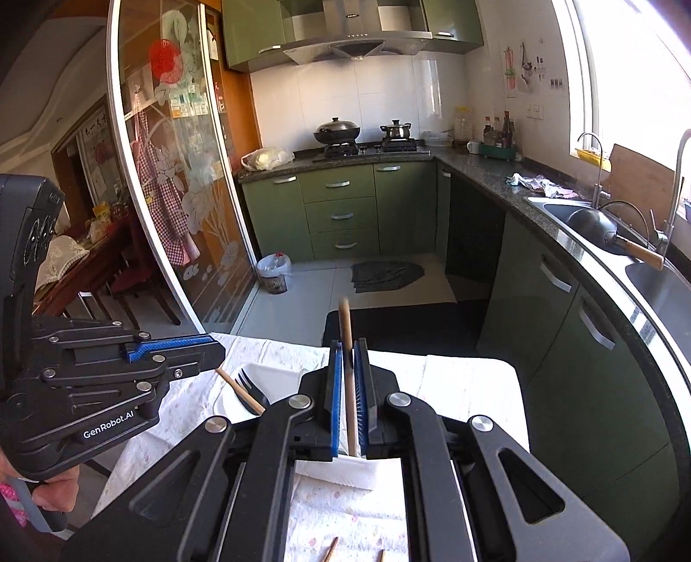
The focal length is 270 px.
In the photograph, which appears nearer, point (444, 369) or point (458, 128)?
point (444, 369)

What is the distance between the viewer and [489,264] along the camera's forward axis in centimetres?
92.6

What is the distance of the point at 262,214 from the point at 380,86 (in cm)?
133.4

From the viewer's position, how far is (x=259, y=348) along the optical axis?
450 millimetres

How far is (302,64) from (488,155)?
1515 mm

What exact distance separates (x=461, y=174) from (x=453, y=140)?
101.4 centimetres

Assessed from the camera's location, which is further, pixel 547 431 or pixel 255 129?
pixel 255 129

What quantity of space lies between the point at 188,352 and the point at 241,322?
5.145ft

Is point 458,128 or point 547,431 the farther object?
point 458,128

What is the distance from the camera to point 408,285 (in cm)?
168.6

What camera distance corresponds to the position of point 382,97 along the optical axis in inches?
65.05

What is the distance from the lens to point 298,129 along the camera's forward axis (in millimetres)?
1829

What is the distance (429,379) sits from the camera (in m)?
0.357

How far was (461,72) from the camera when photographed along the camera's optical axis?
1.447 meters

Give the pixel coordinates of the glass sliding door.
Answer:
[173,173]

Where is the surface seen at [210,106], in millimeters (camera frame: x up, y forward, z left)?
(1070, 1176, 797)

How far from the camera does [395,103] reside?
167.4 centimetres

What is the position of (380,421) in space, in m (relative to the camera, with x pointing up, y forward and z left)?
(-0.043, 0.076, -0.012)
